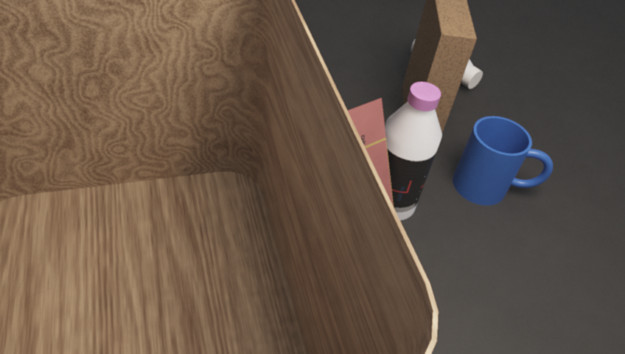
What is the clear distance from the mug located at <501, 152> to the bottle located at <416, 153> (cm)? approximately 6 cm
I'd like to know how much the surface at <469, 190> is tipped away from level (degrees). approximately 90 degrees
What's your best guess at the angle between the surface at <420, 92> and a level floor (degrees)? approximately 0 degrees
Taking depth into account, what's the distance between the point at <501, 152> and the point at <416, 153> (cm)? approximately 12 cm
